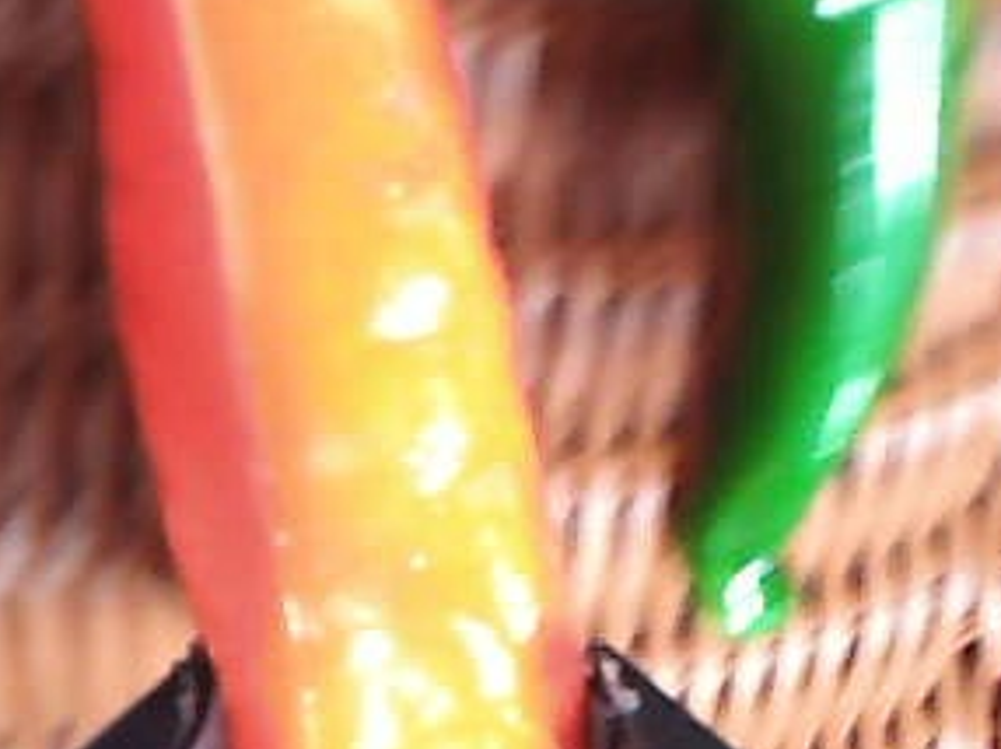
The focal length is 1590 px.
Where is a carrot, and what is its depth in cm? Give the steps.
Pixel: (316, 344)
Opposite edges: (144, 419), (513, 355)
Size in the image = √((513 − 144)² + (419 − 355)²) = 375 px
True size ≈ 2.6 cm
Distance = focal length × true size / size in the image = 1590 × 2.6 / 375 = 11.0 cm
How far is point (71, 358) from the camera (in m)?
0.139
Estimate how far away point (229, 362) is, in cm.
10.6
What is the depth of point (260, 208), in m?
0.104
